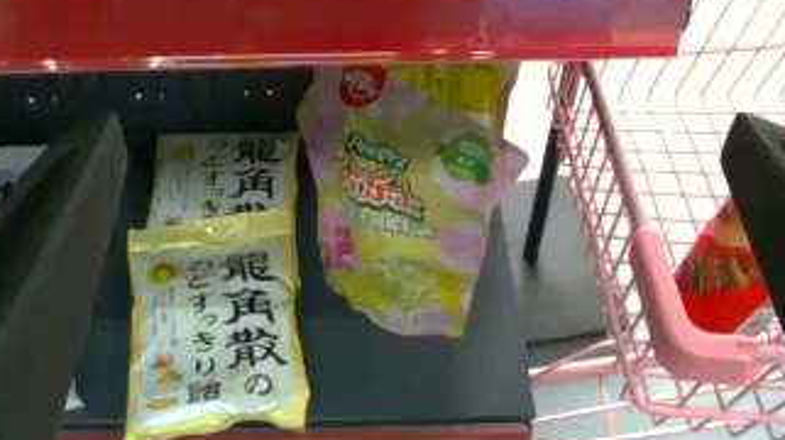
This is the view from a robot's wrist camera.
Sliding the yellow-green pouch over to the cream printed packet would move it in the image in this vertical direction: down.
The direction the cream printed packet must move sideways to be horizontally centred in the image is right.
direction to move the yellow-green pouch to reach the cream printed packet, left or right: left
